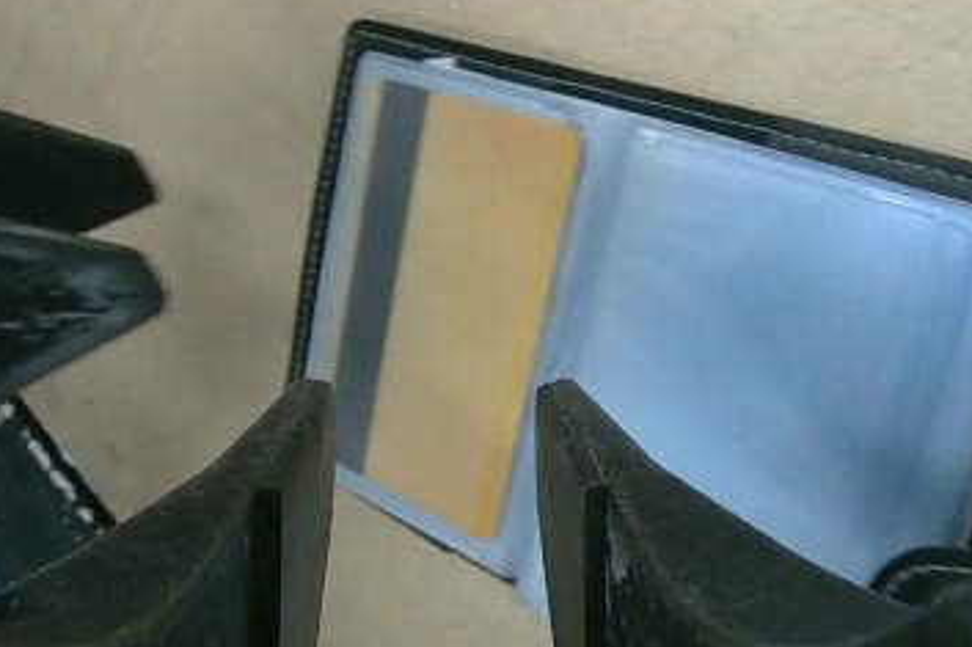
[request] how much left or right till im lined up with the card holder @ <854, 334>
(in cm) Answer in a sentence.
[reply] For the fingers to line up with the card holder @ <854, 334>, the hand should shift 6 cm to the right.
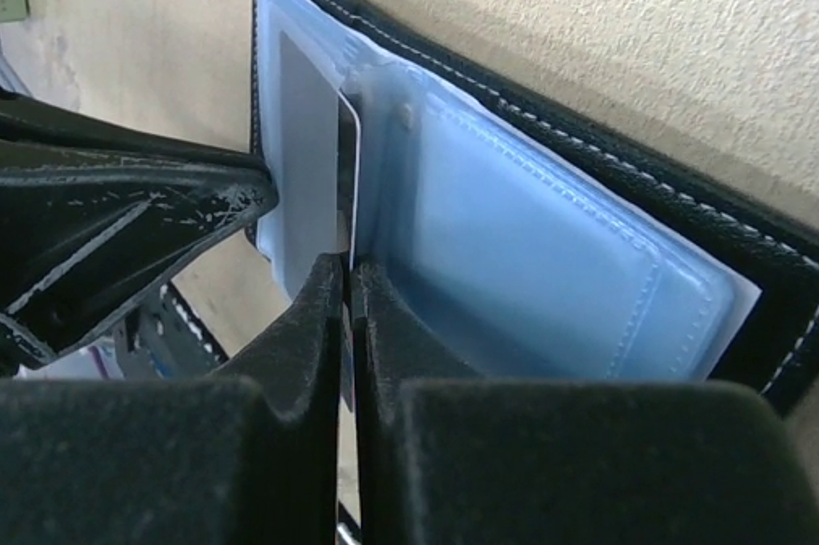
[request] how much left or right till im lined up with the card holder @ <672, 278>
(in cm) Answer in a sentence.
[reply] For the fingers to line up with the card holder @ <672, 278>, the hand should shift 5 cm to the right.
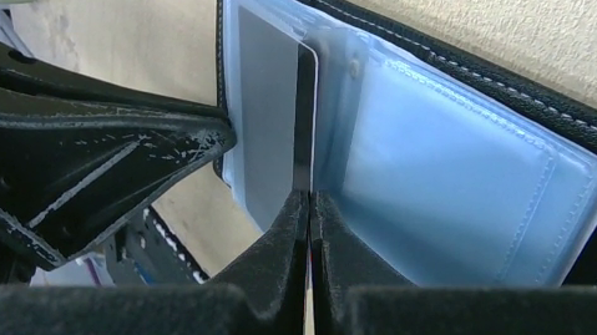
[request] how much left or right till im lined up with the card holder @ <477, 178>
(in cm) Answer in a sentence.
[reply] For the fingers to line up with the card holder @ <477, 178>, the hand should shift 4 cm to the right.
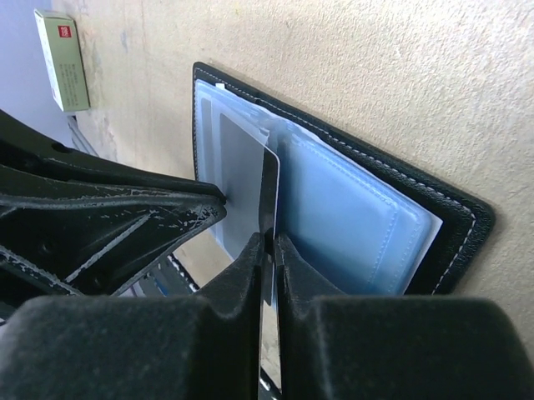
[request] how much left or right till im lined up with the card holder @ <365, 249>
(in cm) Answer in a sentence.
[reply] For the fingers to line up with the card holder @ <365, 249>, the hand should shift 3 cm to the right.
